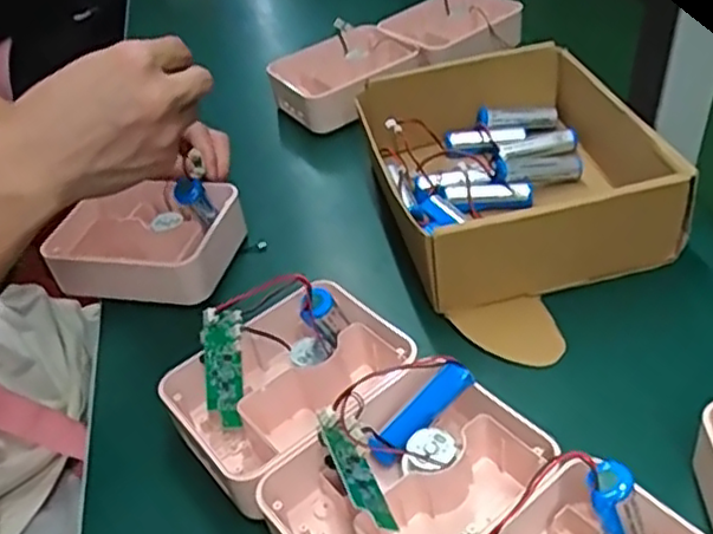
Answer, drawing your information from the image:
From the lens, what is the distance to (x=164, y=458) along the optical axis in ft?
1.442

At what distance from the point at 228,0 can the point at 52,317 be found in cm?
58.4

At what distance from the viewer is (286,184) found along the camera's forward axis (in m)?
0.649

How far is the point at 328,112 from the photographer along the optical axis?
67.3 cm

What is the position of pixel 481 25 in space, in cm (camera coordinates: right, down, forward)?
(12.7, -24.5, 75.6)

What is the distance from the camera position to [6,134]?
15.55 inches

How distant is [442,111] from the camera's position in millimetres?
621

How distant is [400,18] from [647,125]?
0.329 meters

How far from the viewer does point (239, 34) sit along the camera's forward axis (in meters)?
1.147

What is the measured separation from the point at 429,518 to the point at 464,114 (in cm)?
35.9

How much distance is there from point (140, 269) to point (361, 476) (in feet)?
0.773

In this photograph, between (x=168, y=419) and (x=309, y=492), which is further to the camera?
(x=168, y=419)

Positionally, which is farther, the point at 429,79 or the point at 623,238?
the point at 429,79

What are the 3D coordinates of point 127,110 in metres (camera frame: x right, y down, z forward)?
(-0.125, -0.086, 0.408)

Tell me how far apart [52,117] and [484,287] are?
0.275 meters

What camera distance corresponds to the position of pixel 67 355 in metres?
0.744

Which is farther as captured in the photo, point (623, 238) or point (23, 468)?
point (23, 468)

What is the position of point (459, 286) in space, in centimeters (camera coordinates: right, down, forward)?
(6.6, 1.2, 47.9)

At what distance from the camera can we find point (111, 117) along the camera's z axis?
403 millimetres

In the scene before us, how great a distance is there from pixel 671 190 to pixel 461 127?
8.21 inches

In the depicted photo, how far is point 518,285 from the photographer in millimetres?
489

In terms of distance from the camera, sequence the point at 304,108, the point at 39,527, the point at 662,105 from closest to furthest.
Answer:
the point at 662,105, the point at 39,527, the point at 304,108

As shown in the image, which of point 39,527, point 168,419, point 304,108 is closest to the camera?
point 168,419
